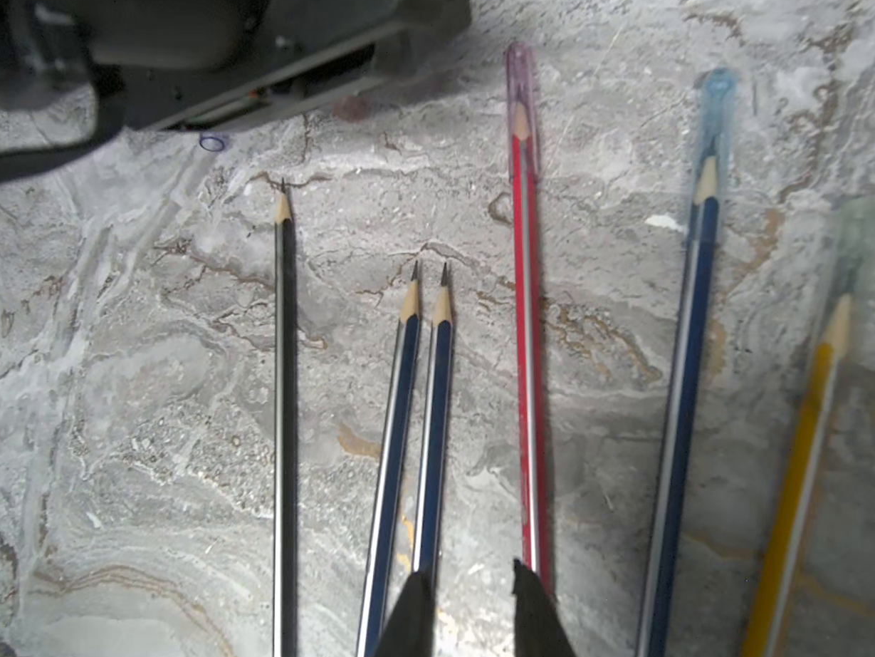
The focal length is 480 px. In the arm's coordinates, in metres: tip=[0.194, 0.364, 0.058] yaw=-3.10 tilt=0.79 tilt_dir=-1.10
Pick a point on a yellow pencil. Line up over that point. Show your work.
Yellow pencil: pixel (800, 477)
Going straight down, the gripper lands at: (540, 558)
Gap right in the image: about 0.065 m
Gap up in the image: about 0.022 m
Image right, in the arm's axes = (cos(yaw), sin(yaw)) = (cos(-3.10), sin(-3.10)) = (-0.999, -0.042)
Image up, in the arm's axes = (-sin(yaw), cos(yaw)) = (0.042, -0.999)
Move = gap right * image right + gap up * image up = 0.065 * (-0.999, -0.042) + 0.022 * (0.042, -0.999) = (-0.064, -0.025) m
Goal = tip + move = (0.194, 0.364) + (-0.064, -0.025) = (0.130, 0.339) m
Distance to move = sqrt((-0.064)^2 + (-0.025)^2) = 0.069 m
Lined up to begin with (within 0.02 m)? 0.069 >= 0.02, so no
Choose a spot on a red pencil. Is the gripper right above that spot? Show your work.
Red pencil: pixel (525, 154)
Going straight down, the gripper lands at: (540, 558)
Gap right in the image: about 0.000 m
Gap up in the image: about 0.114 m
Image right, in the arm's axes = (cos(yaw), sin(yaw)) = (cos(-3.10), sin(-3.10)) = (-0.999, -0.042)
Image up, in the arm's axes = (-sin(yaw), cos(yaw)) = (0.042, -0.999)
Move = gap right * image right + gap up * image up = 0.000 * (-0.999, -0.042) + 0.114 * (0.042, -0.999) = (0.005, -0.114) m
Goal = tip + move = (0.194, 0.364) + (0.005, -0.114) = (0.199, 0.250) m
Distance to move = sqrt(0.005^2 + (-0.114)^2) = 0.114 m
Lined up (within 0.02 m)? 0.114 >= 0.02, so no
